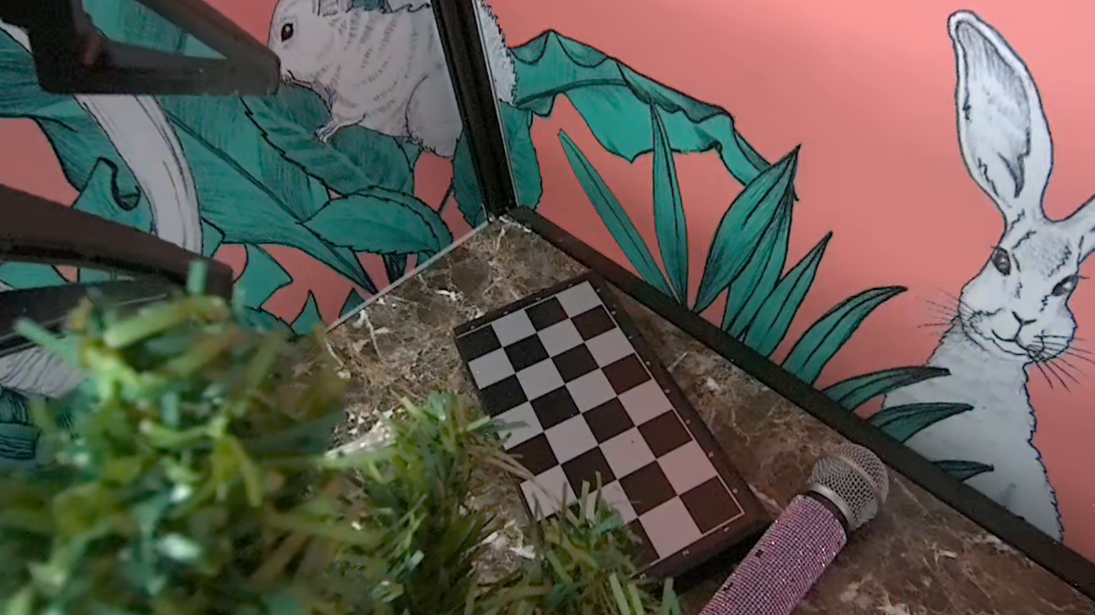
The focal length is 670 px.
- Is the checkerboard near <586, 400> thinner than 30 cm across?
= Yes
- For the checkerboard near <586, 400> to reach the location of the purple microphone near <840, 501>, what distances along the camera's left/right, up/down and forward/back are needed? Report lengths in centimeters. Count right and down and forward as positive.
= (16.9, 5.1, -8.8)
